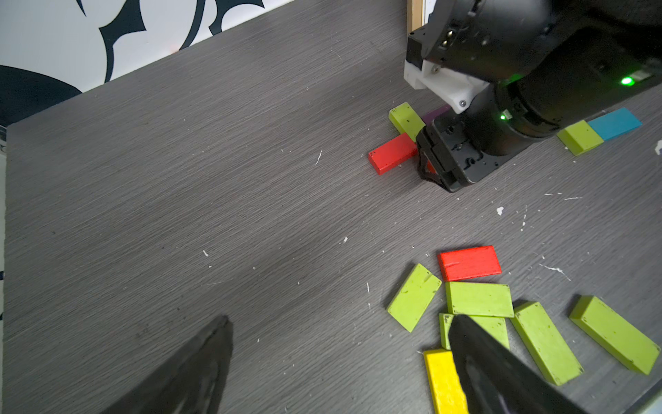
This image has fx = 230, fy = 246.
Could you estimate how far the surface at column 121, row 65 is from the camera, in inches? 17.3in
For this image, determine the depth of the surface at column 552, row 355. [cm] 21.7cm
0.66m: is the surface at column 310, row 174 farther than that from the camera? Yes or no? no
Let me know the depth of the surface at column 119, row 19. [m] 0.398m
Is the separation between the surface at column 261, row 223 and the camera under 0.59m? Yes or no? yes
